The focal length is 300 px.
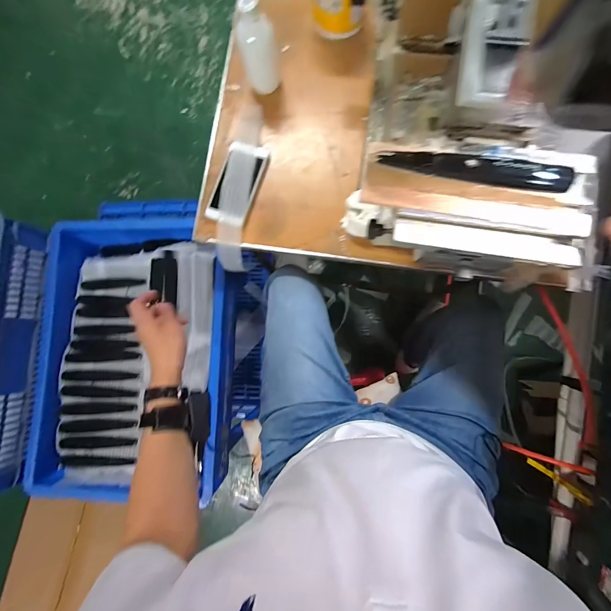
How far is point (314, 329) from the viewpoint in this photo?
1.896ft

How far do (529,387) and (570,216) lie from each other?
100.2 centimetres

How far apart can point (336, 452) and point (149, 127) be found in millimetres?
1561

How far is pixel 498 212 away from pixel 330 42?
1.688 feet

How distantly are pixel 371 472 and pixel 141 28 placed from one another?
80.12 inches

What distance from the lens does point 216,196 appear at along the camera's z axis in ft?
1.817

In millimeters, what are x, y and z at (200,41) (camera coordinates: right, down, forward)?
(-477, -1205, 1383)

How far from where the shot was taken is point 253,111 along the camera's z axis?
0.585 meters

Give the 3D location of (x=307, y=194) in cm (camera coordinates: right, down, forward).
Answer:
(0.4, -20.7, 56.6)

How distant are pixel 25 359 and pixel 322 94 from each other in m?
0.846

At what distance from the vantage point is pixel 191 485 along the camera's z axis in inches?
17.55

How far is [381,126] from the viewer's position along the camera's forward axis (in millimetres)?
520

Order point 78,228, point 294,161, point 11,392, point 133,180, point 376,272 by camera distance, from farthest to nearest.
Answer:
point 133,180 > point 376,272 > point 78,228 > point 11,392 > point 294,161

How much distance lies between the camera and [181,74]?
1374 millimetres

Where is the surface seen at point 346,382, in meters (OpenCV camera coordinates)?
(0.082, 0.155, 0.609)

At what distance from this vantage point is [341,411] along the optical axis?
22.21 inches

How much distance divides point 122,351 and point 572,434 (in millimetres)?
943

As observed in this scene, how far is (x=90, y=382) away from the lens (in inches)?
26.99

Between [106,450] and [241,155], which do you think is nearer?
[241,155]

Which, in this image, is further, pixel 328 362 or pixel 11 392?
pixel 11 392

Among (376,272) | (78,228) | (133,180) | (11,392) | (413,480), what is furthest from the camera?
(133,180)

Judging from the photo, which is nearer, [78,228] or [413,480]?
[413,480]

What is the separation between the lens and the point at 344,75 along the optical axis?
23.60 inches
